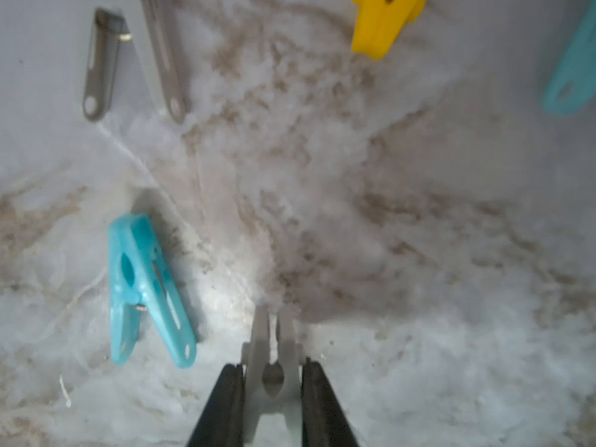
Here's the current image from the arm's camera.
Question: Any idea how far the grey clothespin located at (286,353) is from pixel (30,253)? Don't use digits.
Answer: eleven centimetres

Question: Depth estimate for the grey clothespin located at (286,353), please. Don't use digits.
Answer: nine centimetres

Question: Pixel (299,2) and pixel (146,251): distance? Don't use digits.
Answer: eight centimetres

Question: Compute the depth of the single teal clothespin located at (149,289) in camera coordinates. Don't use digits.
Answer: ten centimetres

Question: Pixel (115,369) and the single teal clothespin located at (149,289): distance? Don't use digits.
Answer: six centimetres

